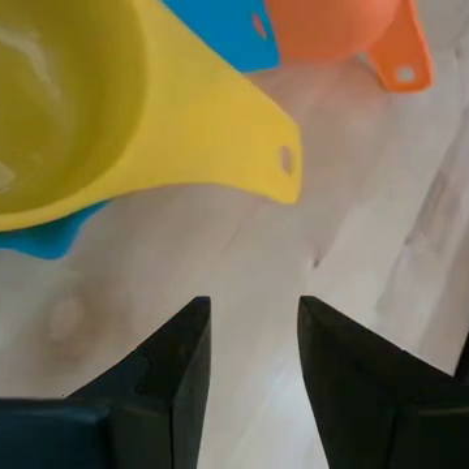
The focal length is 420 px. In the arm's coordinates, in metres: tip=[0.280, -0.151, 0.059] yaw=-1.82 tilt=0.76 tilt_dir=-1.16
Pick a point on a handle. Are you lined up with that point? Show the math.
Handle: at (399, 52)
Where the gripper would land, going straight down: (142, 301)
Gap right in the image ≈ 0.126 m
Gap up in the image ≈ 0.124 m
Image right, in the arm's axes = (cos(yaw), sin(yaw)) = (cos(-1.82), sin(-1.82)) = (-0.247, -0.969)
Image up, in the arm's axes = (-sin(yaw), cos(yaw)) = (0.969, -0.247)
Move = gap right * image right + gap up * image up = 0.126 * (-0.247, -0.969) + 0.124 * (0.969, -0.247) = (0.089, -0.153) m
Target = tip + move = (0.280, -0.151) + (0.089, -0.153) = (0.369, -0.304) m
Distance to move = sqrt(0.089^2 + (-0.153)^2) = 0.177 m
Lined up (within 0.02 m)? 0.177 >= 0.02, so no
